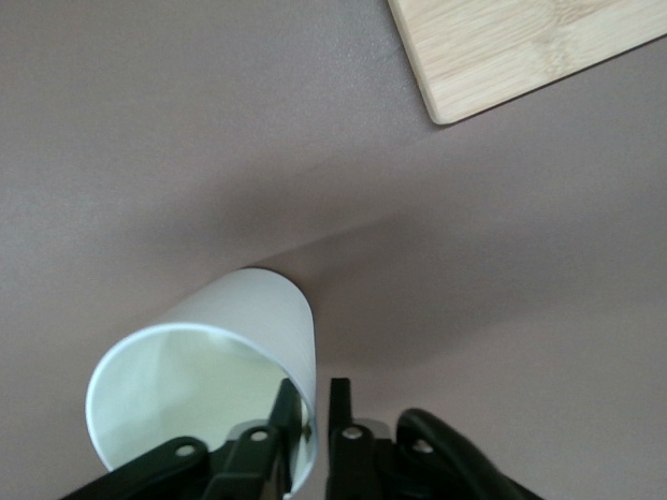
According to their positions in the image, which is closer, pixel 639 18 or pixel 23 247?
pixel 639 18

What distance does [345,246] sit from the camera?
7.76 inches

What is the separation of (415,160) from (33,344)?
0.221 meters

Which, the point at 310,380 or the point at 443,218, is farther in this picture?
the point at 443,218

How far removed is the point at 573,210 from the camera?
0.606 feet

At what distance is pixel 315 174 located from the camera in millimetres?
189

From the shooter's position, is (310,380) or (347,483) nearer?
(347,483)

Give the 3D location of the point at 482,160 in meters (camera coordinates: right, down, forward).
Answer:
(0.066, -0.040, 0.182)

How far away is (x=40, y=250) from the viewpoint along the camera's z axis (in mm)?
209

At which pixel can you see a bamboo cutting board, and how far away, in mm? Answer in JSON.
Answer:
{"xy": [530, 44], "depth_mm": 155}

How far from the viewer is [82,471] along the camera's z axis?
245 mm

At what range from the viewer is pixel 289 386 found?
0.151 metres

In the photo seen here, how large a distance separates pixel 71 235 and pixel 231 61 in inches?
4.58

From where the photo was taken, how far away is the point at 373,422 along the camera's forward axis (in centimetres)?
21.2

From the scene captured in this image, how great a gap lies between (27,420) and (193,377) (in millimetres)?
132

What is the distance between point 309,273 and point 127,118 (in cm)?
10.9

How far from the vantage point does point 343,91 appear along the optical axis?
17.9cm

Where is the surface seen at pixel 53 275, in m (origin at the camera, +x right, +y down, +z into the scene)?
(-0.143, 0.013, 0.212)
